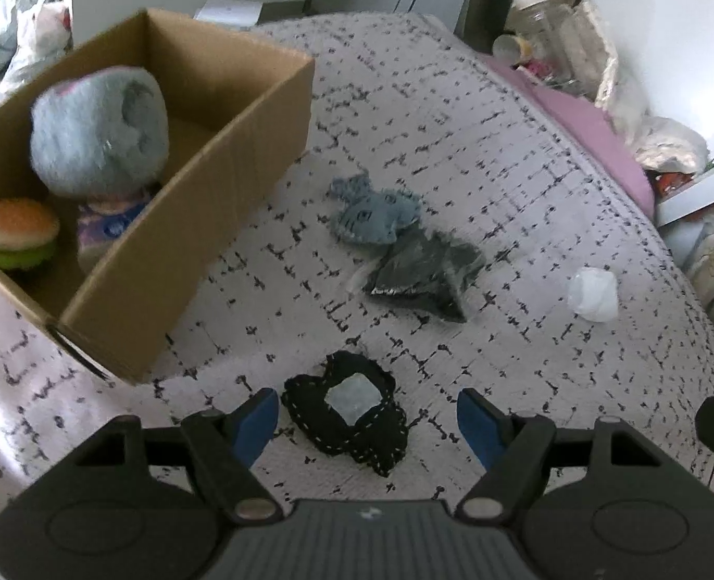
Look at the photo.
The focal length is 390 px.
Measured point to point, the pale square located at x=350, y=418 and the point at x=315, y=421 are 0.7 inches apart.
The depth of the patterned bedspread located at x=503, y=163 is 13.7 inches.
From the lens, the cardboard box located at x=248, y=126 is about 6.7 inches away.
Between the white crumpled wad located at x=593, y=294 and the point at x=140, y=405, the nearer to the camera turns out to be the point at x=140, y=405.
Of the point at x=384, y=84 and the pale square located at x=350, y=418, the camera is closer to the pale square located at x=350, y=418.
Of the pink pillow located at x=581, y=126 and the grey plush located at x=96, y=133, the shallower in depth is the grey plush.
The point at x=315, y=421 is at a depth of 7.1 inches.
